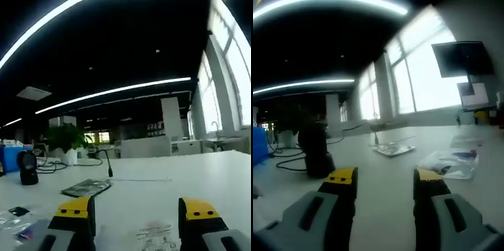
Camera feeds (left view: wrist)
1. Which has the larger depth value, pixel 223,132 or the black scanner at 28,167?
Probably pixel 223,132.
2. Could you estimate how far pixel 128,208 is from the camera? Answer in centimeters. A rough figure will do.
Pixel 128,208 sits about 27 cm away.
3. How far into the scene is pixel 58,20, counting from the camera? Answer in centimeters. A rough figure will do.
169 cm or so.
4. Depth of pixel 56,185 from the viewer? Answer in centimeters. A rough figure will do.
Looks like 46 cm.
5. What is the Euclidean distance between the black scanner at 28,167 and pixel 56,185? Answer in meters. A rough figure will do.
Estimated: 0.14 m.
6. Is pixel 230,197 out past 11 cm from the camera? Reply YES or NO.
YES.
